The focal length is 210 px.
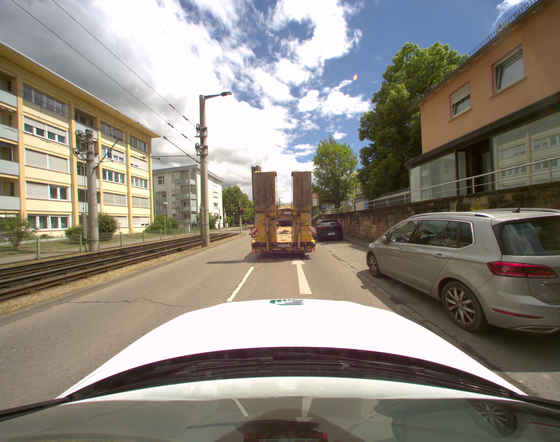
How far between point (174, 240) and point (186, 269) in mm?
16058

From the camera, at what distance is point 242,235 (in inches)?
922

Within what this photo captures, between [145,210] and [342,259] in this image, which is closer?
[342,259]

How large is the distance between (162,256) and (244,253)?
4.77 meters

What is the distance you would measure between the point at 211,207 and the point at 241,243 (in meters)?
38.7

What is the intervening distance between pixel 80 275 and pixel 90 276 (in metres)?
0.26

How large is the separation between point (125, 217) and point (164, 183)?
24092 mm

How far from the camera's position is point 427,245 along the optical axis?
3.52 m

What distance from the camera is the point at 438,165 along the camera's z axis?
10.7 m

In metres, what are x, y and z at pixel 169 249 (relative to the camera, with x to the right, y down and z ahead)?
(-7.80, 1.98, 14.23)

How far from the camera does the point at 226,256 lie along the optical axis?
30.4ft

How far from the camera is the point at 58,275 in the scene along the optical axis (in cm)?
747

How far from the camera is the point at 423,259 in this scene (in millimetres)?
3520

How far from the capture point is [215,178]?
52587 millimetres

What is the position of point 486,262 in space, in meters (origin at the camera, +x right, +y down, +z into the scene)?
(2.47, 0.52, 2.56)

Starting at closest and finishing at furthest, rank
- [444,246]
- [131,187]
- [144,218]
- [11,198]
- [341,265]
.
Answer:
1. [444,246]
2. [341,265]
3. [11,198]
4. [131,187]
5. [144,218]

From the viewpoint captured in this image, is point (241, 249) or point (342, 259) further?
point (241, 249)

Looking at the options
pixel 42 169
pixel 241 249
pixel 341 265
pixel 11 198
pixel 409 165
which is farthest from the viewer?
pixel 42 169

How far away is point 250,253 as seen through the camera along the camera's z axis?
9934 mm

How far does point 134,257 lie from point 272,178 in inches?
347

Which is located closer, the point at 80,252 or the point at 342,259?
the point at 342,259

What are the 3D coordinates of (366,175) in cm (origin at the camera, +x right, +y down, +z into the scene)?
(752, -397, 1919)

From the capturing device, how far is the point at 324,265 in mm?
7041
